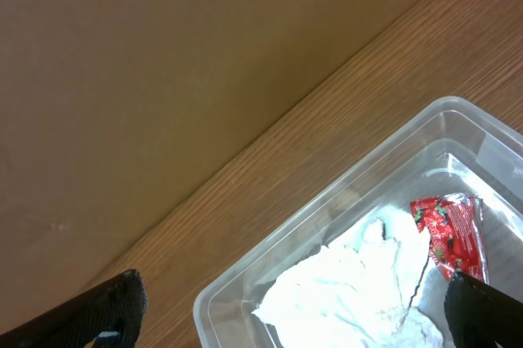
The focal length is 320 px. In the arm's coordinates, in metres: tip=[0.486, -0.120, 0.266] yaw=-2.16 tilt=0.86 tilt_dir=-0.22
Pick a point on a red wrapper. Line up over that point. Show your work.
Red wrapper: pixel (447, 214)
Where the gripper would land: (392, 289)
Gap right in the picture ≈ 0.060 m
Gap up in the picture ≈ 0.071 m
Picture right, in the arm's axes = (cos(yaw), sin(yaw)) = (cos(-2.16), sin(-2.16)) = (-0.556, -0.831)
Picture up, in the arm's axes = (-sin(yaw), cos(yaw)) = (0.831, -0.556)
Move = gap right · picture right + gap up · picture up = 0.060 · (-0.556, -0.831) + 0.071 · (0.831, -0.556) = (0.026, -0.089) m
New position = tip + move = (0.486, -0.120) + (0.026, -0.089) = (0.512, -0.209) m
Length of the move = √(0.026² + (-0.089)²) = 0.093 m
Lined up already (within 0.02 m)? 0.093 ≥ 0.02, so no
